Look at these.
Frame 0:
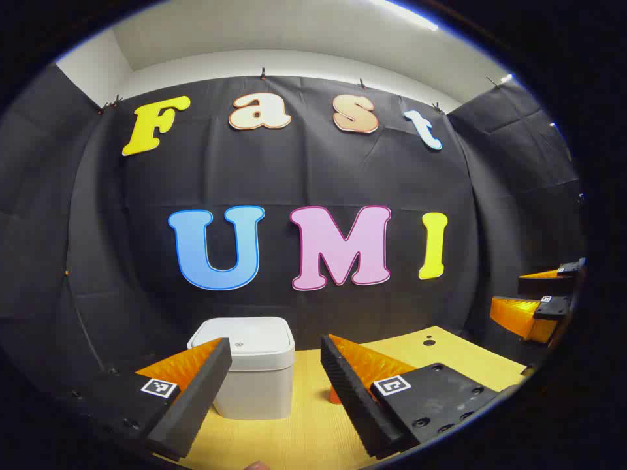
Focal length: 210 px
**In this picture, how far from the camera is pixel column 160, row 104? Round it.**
56 cm.

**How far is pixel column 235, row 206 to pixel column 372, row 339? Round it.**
80 cm.

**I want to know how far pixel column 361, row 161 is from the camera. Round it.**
74 cm.

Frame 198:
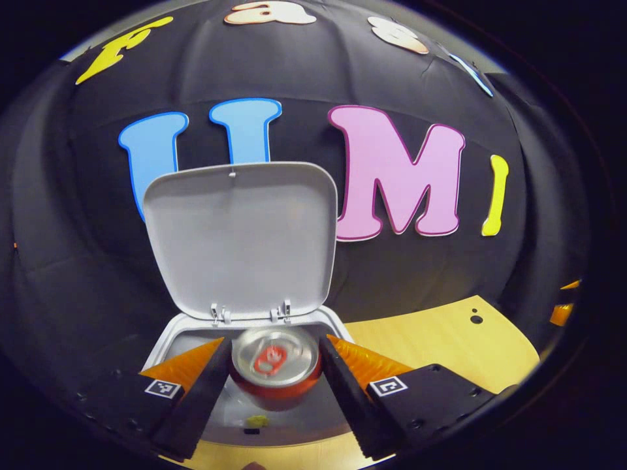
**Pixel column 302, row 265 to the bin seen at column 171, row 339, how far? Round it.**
19 cm.

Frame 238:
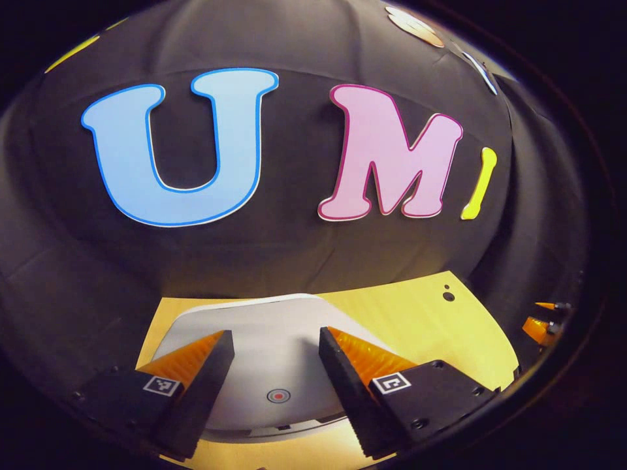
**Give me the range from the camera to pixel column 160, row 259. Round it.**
37 cm.

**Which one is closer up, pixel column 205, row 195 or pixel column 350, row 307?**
Pixel column 205, row 195.

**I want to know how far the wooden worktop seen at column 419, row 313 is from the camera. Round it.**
59 cm.

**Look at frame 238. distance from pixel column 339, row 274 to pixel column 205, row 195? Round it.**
43 cm.

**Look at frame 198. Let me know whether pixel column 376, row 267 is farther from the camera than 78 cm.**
No.

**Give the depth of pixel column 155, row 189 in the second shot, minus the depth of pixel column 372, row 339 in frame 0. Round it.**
-61 cm.

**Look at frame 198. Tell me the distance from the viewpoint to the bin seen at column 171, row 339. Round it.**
17 cm.

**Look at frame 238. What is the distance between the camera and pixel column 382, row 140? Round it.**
35 cm.

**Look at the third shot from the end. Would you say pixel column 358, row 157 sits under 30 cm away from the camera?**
No.

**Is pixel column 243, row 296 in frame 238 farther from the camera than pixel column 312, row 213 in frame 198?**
Yes.

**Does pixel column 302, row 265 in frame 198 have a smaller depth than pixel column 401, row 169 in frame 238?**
Yes.

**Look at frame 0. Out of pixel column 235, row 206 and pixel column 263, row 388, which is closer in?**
Pixel column 263, row 388.

